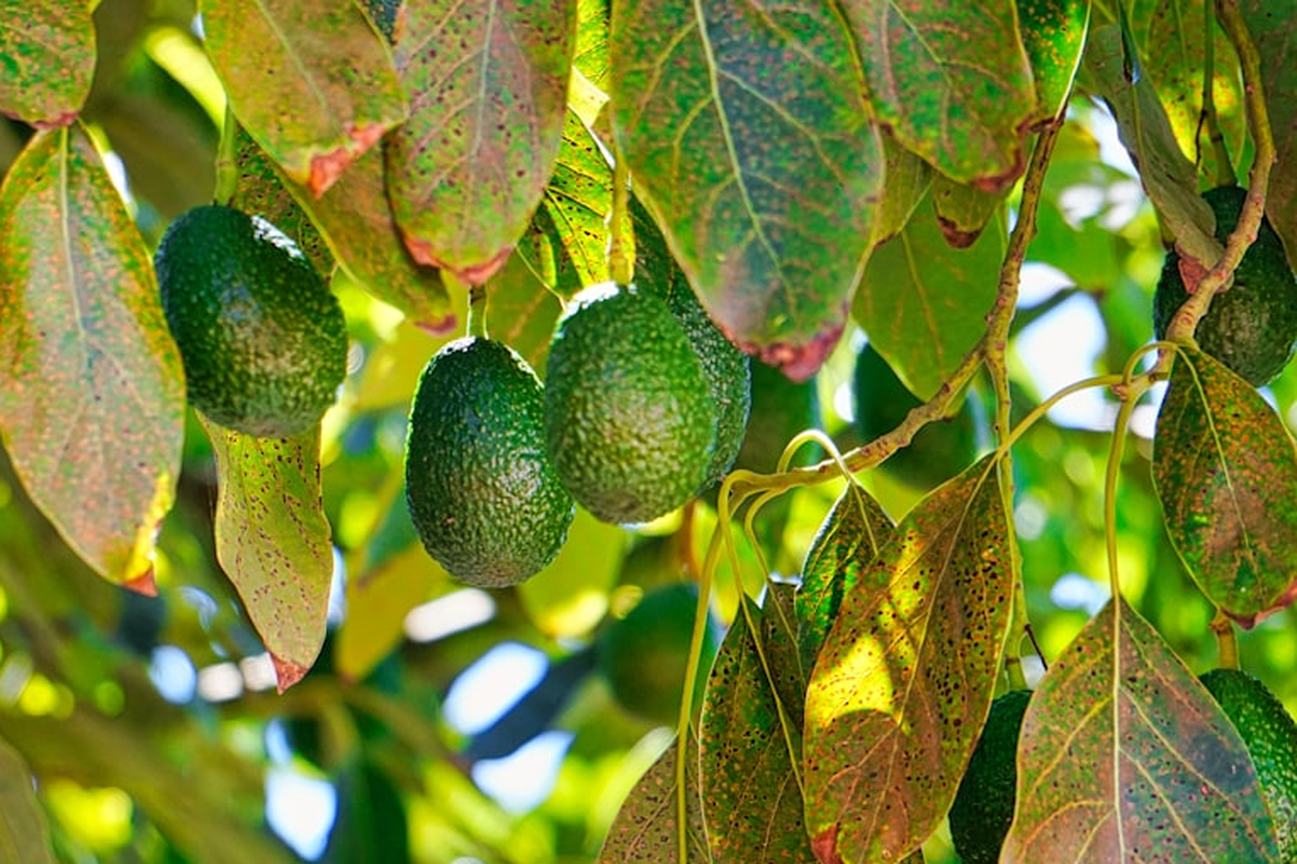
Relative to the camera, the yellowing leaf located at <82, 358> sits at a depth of 100.9 centimetres.
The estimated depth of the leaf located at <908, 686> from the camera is 114.3 centimetres.
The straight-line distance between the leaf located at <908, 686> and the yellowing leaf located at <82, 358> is 34.0 centimetres.
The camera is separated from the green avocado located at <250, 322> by 109.5 centimetres.
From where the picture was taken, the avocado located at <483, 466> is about 115.0 centimetres away.
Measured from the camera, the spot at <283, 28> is 104.0 centimetres away.
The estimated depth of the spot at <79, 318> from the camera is 101.5 centimetres.
